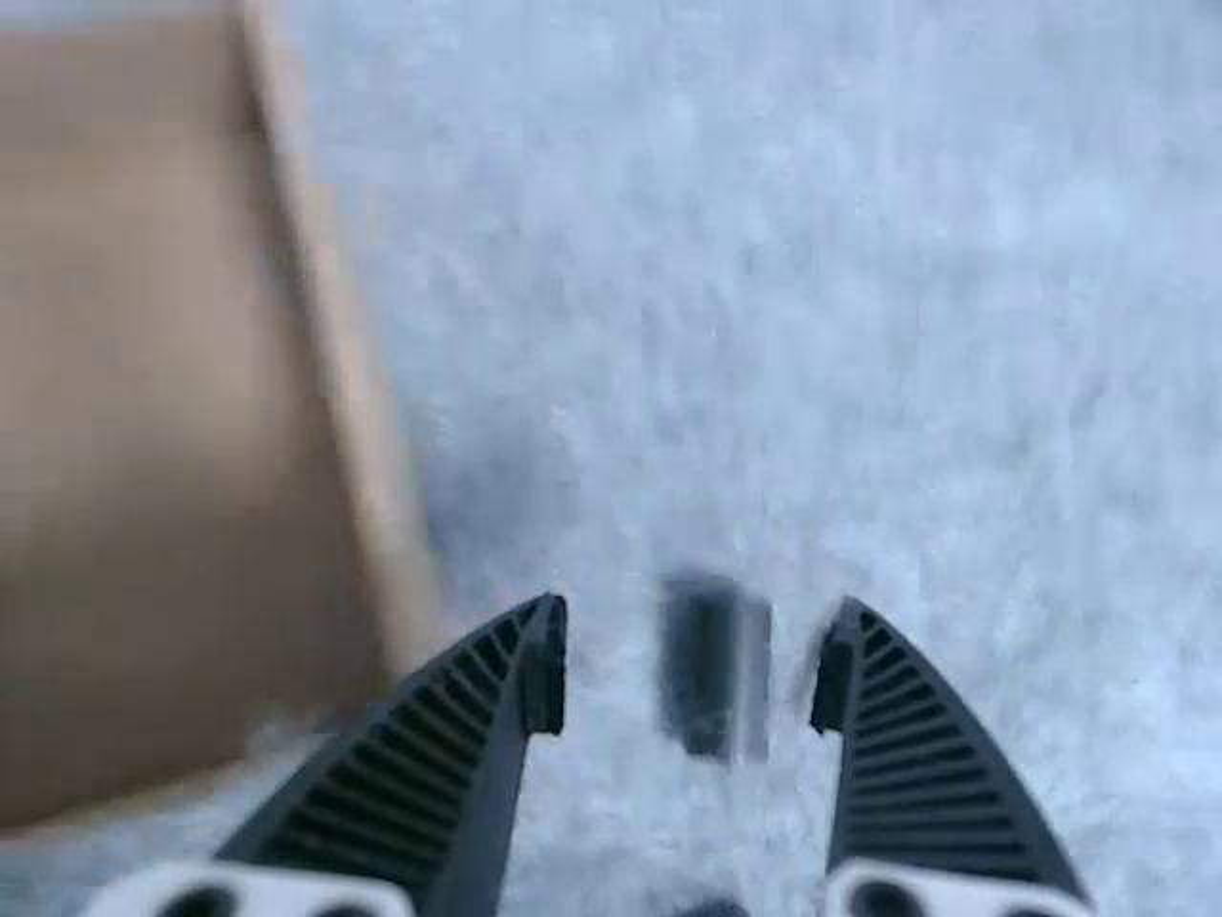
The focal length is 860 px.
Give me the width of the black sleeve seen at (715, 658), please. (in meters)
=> 0.024 meters.
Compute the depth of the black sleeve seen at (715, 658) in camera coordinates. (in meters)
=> 0.191 meters.
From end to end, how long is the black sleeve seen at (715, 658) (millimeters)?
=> 41 millimeters.
